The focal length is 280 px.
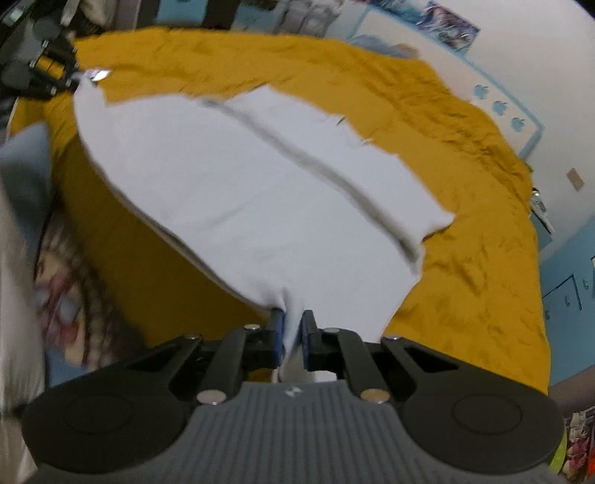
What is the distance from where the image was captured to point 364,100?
862mm

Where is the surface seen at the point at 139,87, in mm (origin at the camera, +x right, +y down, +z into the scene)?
(-315, -333, 430)

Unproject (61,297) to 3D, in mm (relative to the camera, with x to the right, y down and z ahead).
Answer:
(-311, 63, 272)

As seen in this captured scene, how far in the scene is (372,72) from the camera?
119.6 centimetres

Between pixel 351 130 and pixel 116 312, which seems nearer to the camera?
pixel 116 312

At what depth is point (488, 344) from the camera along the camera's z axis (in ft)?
1.093

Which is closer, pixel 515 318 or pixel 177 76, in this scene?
pixel 515 318

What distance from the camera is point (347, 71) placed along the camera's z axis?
111.1 centimetres

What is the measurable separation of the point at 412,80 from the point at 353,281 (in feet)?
4.972

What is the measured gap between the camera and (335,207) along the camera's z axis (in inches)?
14.70

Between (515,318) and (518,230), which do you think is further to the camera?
(518,230)

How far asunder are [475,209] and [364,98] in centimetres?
56.0

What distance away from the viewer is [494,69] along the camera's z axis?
4.008 ft

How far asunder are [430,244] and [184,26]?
213.4 cm

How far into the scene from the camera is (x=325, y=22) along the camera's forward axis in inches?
62.55

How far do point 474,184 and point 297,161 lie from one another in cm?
68.3

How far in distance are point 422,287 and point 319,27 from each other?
2193 millimetres

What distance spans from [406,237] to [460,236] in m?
0.227

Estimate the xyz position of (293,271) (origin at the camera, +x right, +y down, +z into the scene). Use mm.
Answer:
(0, 20, 258)

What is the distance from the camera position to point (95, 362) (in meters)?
0.255

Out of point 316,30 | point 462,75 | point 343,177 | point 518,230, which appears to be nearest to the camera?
point 343,177

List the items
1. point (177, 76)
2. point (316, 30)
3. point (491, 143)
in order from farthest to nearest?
1. point (316, 30)
2. point (491, 143)
3. point (177, 76)

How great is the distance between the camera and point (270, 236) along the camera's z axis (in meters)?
0.281
